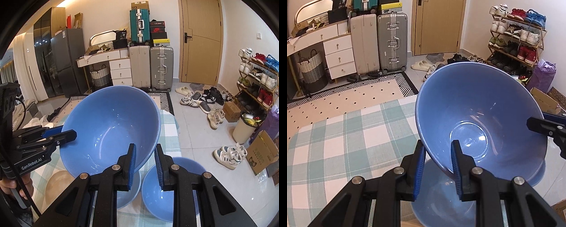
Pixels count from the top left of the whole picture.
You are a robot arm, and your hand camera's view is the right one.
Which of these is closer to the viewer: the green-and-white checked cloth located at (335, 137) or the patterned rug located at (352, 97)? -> the green-and-white checked cloth
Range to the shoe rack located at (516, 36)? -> 4.4 ft
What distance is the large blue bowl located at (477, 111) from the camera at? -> 0.7 ft
